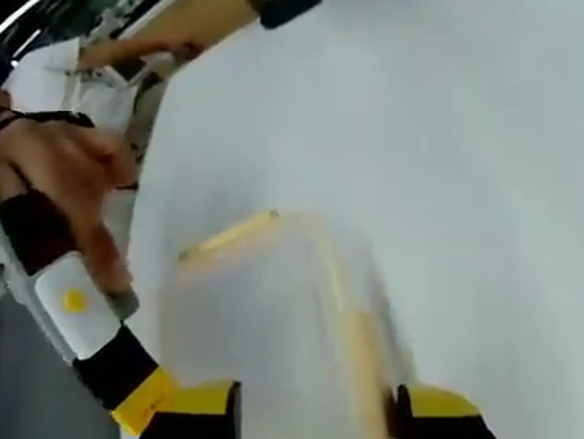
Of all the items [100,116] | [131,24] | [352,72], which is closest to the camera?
[352,72]

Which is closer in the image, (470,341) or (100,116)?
(470,341)

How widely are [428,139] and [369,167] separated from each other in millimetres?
47

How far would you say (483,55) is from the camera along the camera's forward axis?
0.220m

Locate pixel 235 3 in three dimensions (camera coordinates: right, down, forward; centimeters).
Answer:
(-31.0, -112.2, 144.0)

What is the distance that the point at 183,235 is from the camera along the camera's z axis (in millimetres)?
305

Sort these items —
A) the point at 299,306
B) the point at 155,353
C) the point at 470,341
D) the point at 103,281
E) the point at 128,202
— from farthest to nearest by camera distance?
the point at 128,202, the point at 155,353, the point at 299,306, the point at 470,341, the point at 103,281

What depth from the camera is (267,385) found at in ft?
0.630

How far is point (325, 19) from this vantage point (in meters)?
0.369

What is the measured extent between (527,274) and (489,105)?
0.127 meters

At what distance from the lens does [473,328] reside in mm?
147

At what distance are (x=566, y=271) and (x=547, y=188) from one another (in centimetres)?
5.2

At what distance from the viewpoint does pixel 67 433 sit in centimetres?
22.6

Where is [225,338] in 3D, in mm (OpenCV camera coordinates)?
(-49, 85, 226)

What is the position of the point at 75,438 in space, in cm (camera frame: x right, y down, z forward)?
(-22.9, 21.7, 22.9)

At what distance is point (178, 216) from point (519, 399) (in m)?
0.320

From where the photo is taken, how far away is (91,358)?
8.5cm

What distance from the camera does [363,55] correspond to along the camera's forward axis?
0.293m

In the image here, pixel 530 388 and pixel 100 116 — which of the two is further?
pixel 100 116

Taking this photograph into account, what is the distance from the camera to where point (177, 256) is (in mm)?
296

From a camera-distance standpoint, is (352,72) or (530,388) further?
(352,72)

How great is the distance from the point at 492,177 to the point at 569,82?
11.7 centimetres

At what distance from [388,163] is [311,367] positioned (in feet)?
0.474
